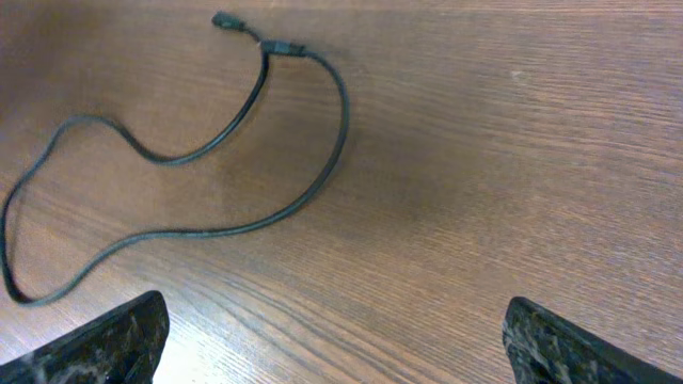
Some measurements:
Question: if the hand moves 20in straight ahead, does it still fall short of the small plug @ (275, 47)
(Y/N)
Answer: N

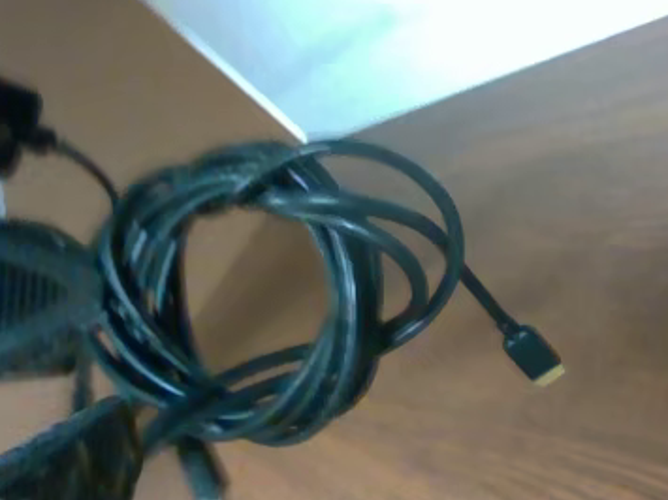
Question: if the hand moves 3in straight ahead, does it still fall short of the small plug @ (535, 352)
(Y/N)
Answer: Y

